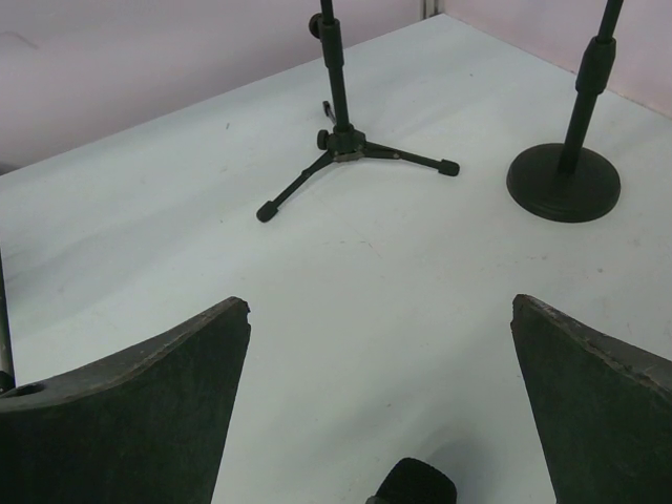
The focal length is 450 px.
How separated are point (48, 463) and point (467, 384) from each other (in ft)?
0.986

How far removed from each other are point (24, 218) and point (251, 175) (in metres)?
0.250

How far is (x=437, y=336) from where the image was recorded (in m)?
0.354

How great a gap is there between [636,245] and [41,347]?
0.528 metres

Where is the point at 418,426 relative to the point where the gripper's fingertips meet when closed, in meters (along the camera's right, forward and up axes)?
(0.043, 0.160, -0.104)

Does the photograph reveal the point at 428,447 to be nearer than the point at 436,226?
Yes

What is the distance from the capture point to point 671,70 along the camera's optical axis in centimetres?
49.2

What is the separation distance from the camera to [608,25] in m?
0.323

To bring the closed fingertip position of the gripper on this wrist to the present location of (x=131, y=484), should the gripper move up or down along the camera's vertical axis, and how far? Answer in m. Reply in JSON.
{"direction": "down", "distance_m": 0.024}

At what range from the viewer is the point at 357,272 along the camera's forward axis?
1.342 feet

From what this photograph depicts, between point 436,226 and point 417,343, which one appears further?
point 436,226

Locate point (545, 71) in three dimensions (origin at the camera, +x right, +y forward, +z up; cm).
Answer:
(28.9, 59.5, 24.8)

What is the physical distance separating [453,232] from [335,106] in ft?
0.580

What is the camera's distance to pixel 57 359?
0.396 meters

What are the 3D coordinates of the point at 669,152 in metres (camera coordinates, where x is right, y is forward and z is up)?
(0.362, 0.454, 0.108)

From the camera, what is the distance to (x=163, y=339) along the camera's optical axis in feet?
0.356

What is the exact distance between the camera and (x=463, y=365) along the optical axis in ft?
1.093

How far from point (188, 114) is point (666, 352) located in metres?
0.609

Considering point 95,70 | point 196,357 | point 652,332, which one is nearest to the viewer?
point 196,357

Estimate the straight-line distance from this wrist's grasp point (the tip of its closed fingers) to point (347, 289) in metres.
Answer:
0.250

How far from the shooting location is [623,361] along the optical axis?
0.084 metres

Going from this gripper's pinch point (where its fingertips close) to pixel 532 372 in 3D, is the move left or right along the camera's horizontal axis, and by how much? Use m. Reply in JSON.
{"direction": "right", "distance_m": 0.042}

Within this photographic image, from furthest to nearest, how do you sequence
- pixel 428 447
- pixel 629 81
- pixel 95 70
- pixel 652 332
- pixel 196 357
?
pixel 95 70, pixel 629 81, pixel 652 332, pixel 428 447, pixel 196 357

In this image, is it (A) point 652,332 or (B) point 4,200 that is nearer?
(A) point 652,332

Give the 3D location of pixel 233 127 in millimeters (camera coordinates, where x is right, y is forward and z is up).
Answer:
(-130, 598, 160)

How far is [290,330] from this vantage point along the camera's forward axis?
1.242ft

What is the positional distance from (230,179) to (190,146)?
0.095m
